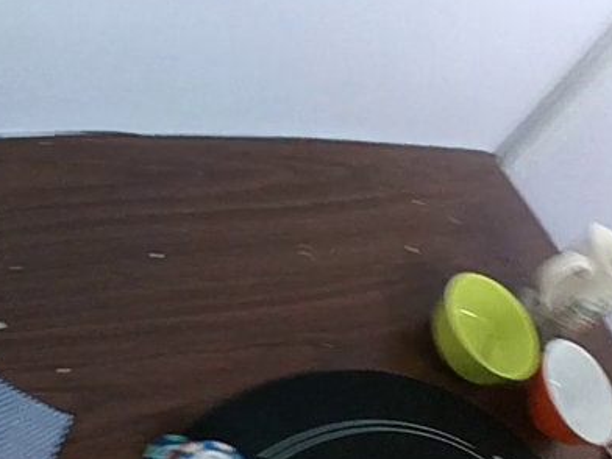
The z-distance from the camera to the green bowl at (487, 328) is 0.51 m.
When the point at (578, 94) and the point at (542, 450) are compared by distance to the camera, the closer is the point at (542, 450).
The segment joining the white mug at (589, 278) and the green bowl at (487, 328) has a length of 0.12 m.
The range from the camera to the white mug at (589, 278) is 0.49 m.
The straight-line distance between the point at (135, 227) and the point at (542, 450) is 0.44 m.
The point at (135, 227) appears at a camera distance of 0.41 m.
The estimated depth of the white-orange bowl at (573, 394) from the camera is 0.49 m.
